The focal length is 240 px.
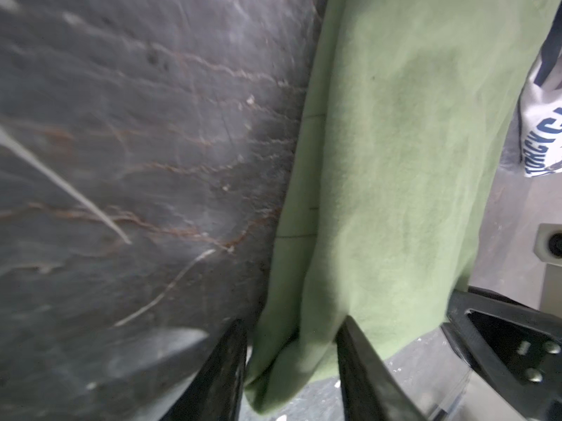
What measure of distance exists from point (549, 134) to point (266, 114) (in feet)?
1.32

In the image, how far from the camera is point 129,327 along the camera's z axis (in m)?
0.07

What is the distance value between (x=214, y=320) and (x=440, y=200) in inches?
4.62

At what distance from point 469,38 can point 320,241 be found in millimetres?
105

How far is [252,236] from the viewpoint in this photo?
0.296 feet

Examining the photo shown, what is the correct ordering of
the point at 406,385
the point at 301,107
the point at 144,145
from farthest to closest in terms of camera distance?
the point at 406,385 > the point at 301,107 > the point at 144,145

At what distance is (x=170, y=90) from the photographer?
63 mm

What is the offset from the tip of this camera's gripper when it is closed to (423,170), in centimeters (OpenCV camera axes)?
(5.9, -6.5, 0.5)

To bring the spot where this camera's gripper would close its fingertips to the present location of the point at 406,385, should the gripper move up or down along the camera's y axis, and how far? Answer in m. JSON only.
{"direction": "down", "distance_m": 0.128}

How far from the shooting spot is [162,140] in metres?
0.07

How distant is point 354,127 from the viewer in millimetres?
85

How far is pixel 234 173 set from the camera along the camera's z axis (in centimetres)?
8.0

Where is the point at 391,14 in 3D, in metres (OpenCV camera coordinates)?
(0.039, -0.064, 0.079)

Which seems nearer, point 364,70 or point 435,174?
point 364,70

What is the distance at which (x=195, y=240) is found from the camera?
7.8cm

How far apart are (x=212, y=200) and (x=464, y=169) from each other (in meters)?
0.14

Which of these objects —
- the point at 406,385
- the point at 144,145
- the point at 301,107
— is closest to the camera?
the point at 144,145

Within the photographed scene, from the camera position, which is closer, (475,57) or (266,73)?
(266,73)

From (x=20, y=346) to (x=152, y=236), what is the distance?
0.115ft

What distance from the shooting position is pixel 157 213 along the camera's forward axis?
69 millimetres

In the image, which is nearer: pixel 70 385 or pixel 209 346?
pixel 70 385

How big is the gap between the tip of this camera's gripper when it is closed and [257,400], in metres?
0.03

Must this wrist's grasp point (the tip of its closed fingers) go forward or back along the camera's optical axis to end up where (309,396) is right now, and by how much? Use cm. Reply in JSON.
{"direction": "forward", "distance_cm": 4.5}

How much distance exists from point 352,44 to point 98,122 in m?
0.08

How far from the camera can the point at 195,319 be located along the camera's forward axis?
0.08 metres

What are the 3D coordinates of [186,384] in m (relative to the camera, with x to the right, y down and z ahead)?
(-0.034, 0.059, 0.089)

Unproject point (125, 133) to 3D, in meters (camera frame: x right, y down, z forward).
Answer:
(-0.039, -0.018, 0.060)
